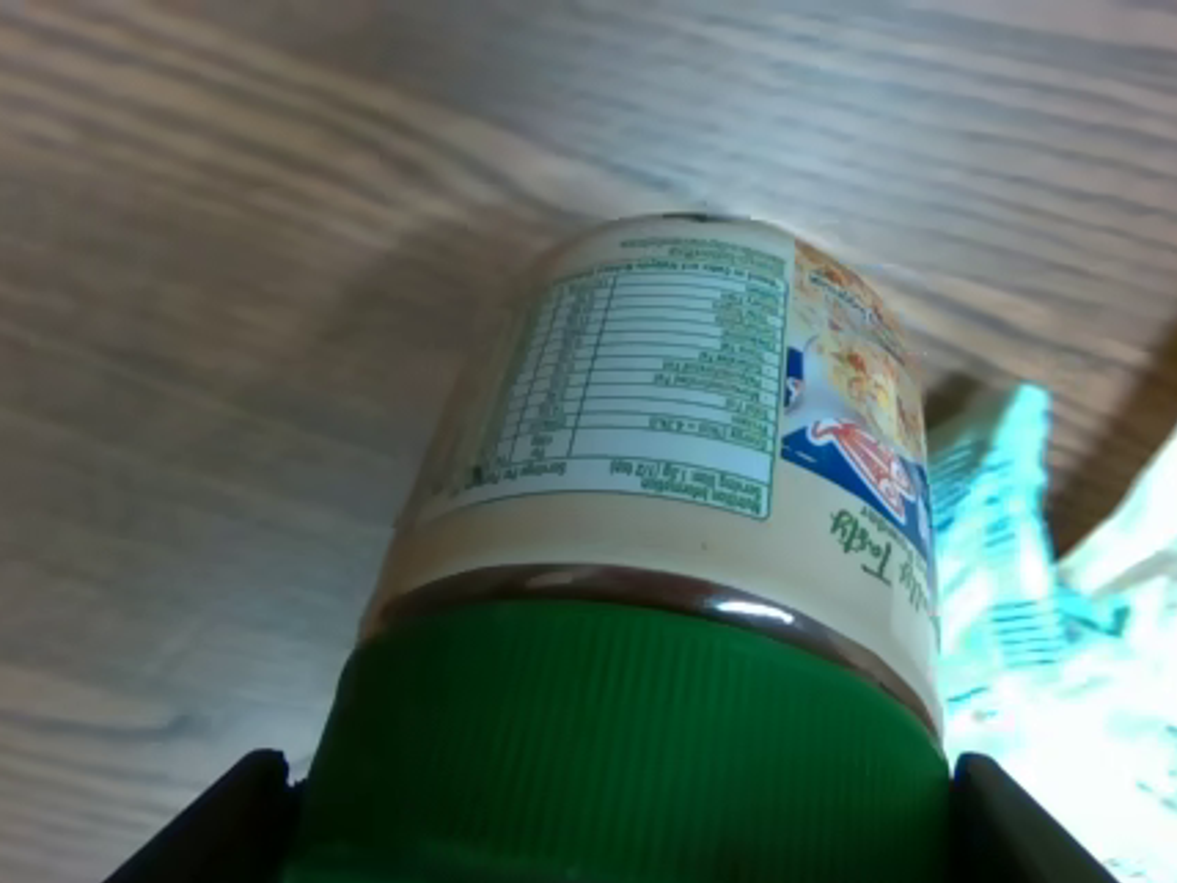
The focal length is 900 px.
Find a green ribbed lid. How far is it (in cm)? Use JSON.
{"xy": [625, 799], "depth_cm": 7.1}
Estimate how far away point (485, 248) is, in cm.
20.4
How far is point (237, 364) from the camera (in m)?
0.208
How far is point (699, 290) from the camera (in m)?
0.107
